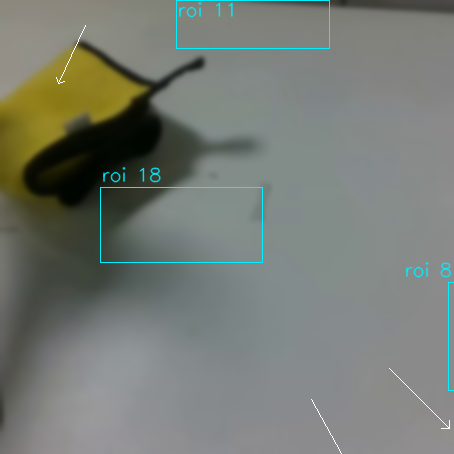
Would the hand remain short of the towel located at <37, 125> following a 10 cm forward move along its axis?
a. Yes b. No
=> a
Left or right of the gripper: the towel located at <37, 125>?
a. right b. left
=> b
